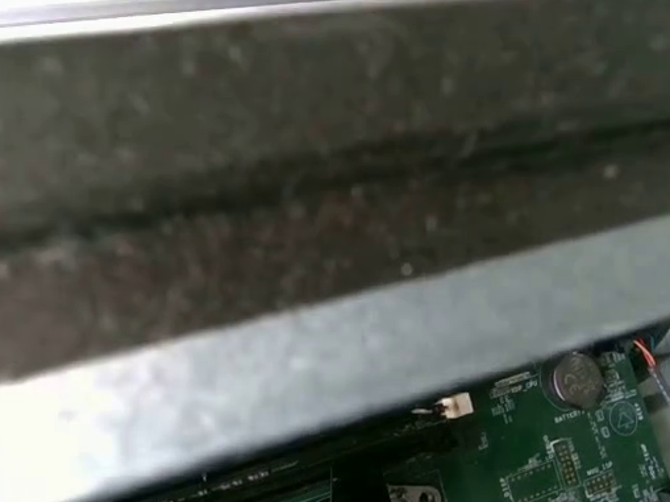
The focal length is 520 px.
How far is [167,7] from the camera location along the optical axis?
0.212 meters

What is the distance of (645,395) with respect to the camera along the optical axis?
22.1 cm

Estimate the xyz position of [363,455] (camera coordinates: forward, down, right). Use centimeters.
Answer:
(16.6, 6.6, 0.9)

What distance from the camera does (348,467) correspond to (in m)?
0.164

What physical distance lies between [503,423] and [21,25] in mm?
231

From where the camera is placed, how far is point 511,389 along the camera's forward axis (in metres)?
0.187

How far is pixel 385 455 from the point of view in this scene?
16.8cm

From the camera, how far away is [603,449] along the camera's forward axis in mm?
190

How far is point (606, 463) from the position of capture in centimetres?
18.9

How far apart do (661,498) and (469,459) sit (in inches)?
3.11

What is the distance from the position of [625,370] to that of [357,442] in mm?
112

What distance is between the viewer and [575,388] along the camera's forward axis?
0.610 feet

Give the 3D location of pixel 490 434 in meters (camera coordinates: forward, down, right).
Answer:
(0.180, 0.064, 0.054)

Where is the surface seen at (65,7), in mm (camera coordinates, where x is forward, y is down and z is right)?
(200, -94, -104)

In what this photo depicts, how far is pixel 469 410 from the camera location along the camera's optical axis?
16.6 cm
